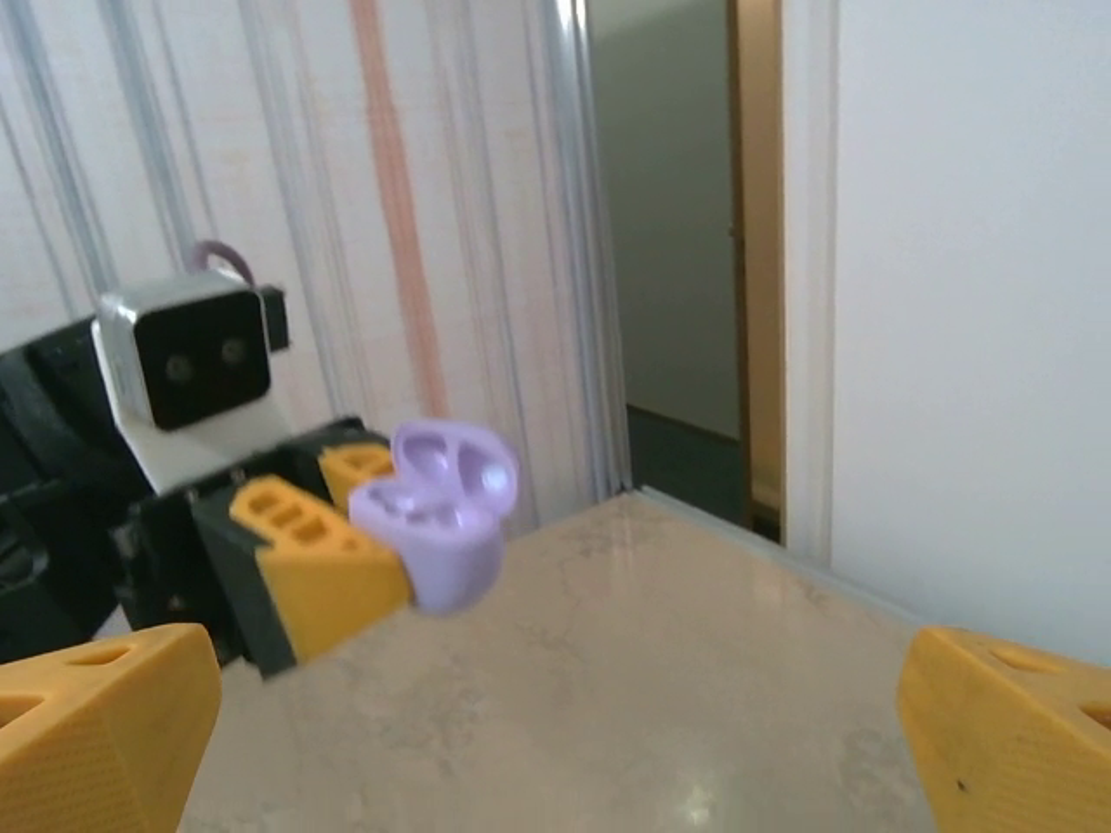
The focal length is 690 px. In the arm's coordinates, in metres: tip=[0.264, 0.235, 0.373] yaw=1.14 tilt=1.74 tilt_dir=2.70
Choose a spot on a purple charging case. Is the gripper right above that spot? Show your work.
Purple charging case: pixel (448, 495)
Where the gripper would land: below the picture
Gap right in the picture ~ -0.033 m
Gap up in the picture ~ 0.093 m
Picture right, in the arm's axes = (cos(yaw), sin(yaw)) = (cos(1.14), sin(1.14)) = (0.418, 0.909)
Picture up, in the arm's axes = (-sin(yaw), cos(yaw)) = (-0.909, 0.418)
Move = gap right * picture right + gap up * picture up = -0.033 * (0.418, 0.909) + 0.093 * (-0.909, 0.418) = (-0.098, 0.009) m
New position = tip + move = (0.264, 0.235) + (-0.098, 0.009) = (0.166, 0.244) m
Distance to move = sqrt((-0.098)**2 + 0.009**2) = 0.098 m
Lined up (within 0.02 m)? 0.098 >= 0.02, so no
